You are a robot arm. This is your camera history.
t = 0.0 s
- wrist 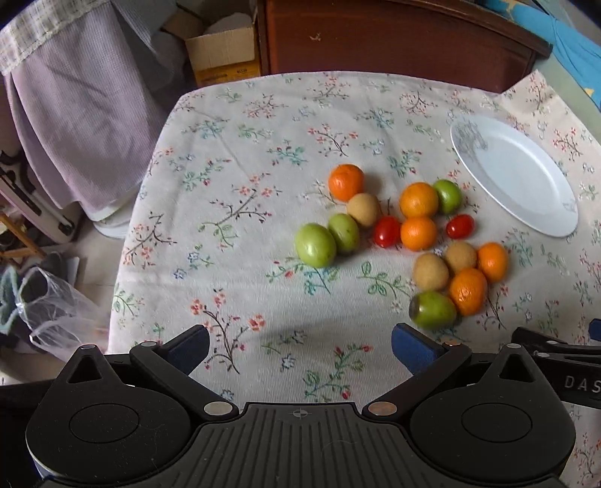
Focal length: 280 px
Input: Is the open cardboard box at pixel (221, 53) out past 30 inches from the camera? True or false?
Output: False.
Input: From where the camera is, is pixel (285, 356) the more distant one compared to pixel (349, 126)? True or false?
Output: False.
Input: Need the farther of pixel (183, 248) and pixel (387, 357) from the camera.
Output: pixel (183, 248)
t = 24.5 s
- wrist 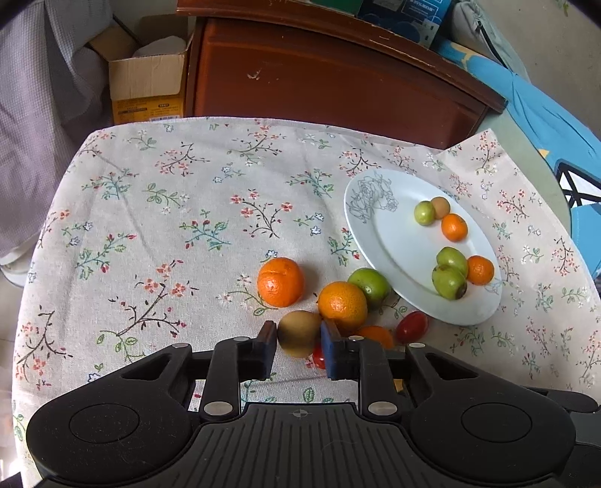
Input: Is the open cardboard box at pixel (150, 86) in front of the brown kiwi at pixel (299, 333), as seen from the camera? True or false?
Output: False.
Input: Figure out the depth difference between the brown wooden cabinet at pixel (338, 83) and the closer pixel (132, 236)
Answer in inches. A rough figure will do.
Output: 4
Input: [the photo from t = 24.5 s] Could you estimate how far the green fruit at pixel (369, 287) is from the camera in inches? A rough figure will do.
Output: 8
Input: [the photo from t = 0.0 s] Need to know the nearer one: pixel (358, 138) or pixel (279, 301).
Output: pixel (279, 301)
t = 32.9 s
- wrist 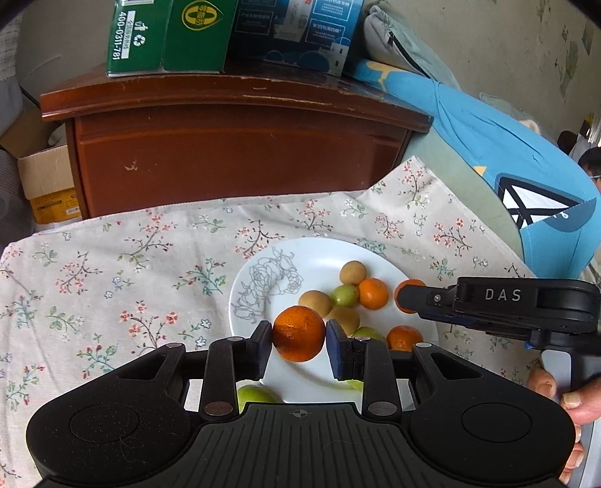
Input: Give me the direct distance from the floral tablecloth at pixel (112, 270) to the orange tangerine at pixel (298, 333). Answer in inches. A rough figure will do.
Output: 8
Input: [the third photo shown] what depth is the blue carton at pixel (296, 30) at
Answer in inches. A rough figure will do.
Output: 15
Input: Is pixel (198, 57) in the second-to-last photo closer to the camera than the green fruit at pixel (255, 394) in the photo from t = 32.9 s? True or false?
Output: False.
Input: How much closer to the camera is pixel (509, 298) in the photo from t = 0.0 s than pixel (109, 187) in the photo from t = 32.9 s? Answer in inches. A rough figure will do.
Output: 2
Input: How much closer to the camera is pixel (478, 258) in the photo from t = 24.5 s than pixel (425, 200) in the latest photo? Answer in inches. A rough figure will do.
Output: 5
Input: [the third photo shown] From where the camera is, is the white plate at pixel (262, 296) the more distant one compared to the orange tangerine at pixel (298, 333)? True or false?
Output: True.
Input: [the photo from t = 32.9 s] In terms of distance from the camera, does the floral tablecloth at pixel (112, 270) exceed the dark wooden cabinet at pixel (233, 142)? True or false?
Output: False.
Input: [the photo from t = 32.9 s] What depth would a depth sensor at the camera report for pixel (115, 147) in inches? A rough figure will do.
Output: 9
